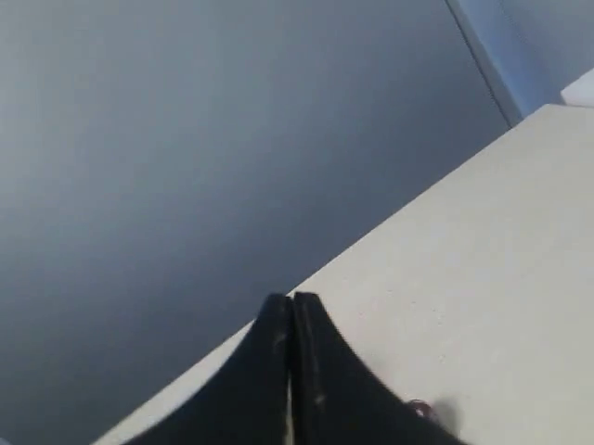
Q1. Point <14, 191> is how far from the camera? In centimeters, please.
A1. 80.3 centimeters

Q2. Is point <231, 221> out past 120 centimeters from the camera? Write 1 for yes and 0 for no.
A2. 0

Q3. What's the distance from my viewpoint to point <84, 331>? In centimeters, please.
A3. 88.4 centimeters

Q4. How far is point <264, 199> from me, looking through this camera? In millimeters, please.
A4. 893 millimeters

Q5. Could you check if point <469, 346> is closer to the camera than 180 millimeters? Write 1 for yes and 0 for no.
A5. 0

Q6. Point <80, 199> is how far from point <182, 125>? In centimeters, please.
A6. 22.5 centimeters

